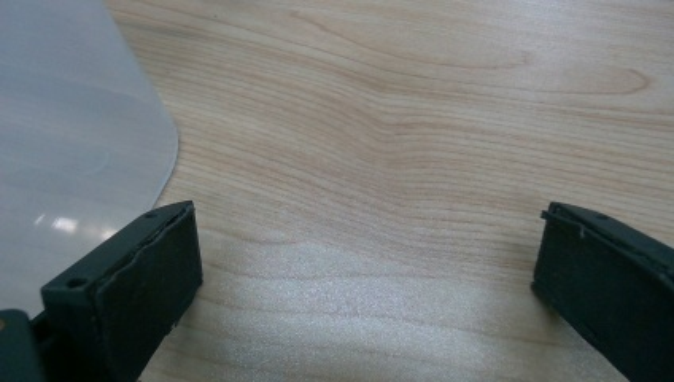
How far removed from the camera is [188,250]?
0.078 metres

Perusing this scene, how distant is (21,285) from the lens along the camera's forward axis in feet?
0.295

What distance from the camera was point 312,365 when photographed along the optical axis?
0.284 ft

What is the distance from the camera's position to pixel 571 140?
0.117m

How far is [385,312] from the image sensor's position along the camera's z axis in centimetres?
9.2

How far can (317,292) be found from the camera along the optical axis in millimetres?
95

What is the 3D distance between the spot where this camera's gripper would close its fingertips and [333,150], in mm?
23

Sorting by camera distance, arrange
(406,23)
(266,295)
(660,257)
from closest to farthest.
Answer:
(660,257) → (266,295) → (406,23)

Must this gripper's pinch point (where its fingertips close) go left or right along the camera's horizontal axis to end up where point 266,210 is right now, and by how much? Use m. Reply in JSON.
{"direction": "left", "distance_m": 0.030}

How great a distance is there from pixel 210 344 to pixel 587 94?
15.0 centimetres

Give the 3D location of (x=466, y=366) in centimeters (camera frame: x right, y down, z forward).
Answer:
(3.3, 4.4, 8.6)

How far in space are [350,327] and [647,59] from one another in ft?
0.500

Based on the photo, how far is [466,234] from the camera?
0.333 ft

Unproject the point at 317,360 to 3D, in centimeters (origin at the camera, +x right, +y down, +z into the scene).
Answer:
(-0.5, 4.3, 8.7)

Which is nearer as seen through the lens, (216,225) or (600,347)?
(600,347)

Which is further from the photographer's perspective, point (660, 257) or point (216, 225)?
point (216, 225)

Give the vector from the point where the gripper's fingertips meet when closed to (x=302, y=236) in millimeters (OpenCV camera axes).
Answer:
(-19, 7, -10)

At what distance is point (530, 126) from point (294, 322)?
0.331ft

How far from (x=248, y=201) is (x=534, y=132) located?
0.324 ft

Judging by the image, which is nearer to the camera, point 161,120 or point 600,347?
point 600,347

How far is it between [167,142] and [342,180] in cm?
6.1

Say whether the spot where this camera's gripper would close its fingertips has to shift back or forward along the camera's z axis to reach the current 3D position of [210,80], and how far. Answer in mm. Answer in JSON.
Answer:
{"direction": "forward", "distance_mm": 19}

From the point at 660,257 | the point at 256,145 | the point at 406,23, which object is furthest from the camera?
the point at 406,23

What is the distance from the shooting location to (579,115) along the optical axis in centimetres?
12.2

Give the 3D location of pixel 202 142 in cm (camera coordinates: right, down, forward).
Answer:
(-4.6, -1.6, 11.8)

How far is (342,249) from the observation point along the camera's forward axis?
0.328ft

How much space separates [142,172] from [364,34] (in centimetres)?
9.9
